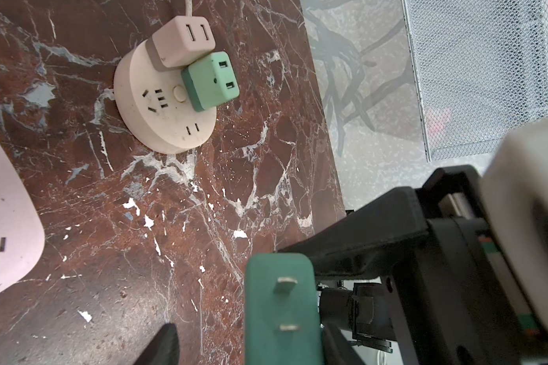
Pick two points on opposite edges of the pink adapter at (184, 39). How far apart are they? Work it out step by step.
True span: about 5.1 cm
Opposite edges: (156, 50), (211, 30)
Span in pixels = sqrt((211 - 156)^2 + (50 - 30)^2) = 59 px
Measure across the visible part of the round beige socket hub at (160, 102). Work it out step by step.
True span: about 6.8 cm
Opposite edges: (131, 131), (183, 81)
Span in pixels = sqrt((183 - 131)^2 + (131 - 81)^2) = 72 px
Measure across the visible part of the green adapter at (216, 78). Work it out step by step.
True span: about 4.9 cm
Opposite edges: (187, 89), (234, 72)
Span in pixels = sqrt((234 - 187)^2 + (89 - 72)^2) = 50 px
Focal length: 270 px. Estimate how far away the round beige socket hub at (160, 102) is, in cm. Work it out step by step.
Depth = focal length * true span / span in pixels = 270 * 6.8 / 72 = 25.5 cm
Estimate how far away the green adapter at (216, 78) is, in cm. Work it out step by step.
Depth = focal length * true span / span in pixels = 270 * 4.9 / 50 = 26.5 cm
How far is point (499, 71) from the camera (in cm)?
47.7
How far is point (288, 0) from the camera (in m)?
0.550
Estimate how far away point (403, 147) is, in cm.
61.9
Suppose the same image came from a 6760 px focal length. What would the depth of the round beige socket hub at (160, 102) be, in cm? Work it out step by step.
Depth = focal length * true span / span in pixels = 6760 * 6.8 / 72 = 638.4 cm
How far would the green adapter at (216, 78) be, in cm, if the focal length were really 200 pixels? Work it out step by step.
Depth = focal length * true span / span in pixels = 200 * 4.9 / 50 = 19.6 cm
